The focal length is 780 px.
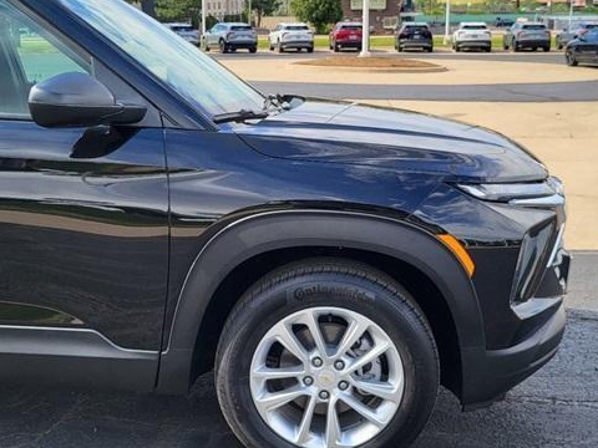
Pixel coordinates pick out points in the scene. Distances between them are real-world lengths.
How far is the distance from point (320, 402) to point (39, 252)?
47.4 inches

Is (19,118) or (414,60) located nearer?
(19,118)

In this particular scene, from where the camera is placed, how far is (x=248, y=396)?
301cm

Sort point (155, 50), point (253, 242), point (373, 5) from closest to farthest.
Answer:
point (253, 242)
point (155, 50)
point (373, 5)

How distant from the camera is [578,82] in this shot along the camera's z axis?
2229cm

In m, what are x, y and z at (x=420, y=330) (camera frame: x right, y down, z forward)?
(0.45, 0.39, 2.92)

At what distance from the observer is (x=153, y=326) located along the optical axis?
9.72ft

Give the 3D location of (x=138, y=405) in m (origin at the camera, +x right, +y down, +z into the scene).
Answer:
(-0.75, 0.85, 3.69)

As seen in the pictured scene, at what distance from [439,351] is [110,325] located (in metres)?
1.29

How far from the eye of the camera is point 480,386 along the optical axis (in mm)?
2999

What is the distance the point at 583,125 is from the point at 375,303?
1123cm

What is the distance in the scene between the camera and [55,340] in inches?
117

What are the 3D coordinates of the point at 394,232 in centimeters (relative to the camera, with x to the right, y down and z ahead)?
(34, 3, 285)

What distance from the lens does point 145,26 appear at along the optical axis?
3659 mm

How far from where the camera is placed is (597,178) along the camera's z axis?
884 cm

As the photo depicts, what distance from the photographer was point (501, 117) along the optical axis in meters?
14.2

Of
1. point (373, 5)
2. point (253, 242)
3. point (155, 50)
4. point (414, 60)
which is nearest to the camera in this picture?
point (253, 242)

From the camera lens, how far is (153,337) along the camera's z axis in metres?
2.97

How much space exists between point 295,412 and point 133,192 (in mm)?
1065

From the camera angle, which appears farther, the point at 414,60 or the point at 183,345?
the point at 414,60

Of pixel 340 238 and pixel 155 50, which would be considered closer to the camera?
pixel 340 238

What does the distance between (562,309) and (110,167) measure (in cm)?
194

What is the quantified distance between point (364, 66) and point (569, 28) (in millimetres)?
29343
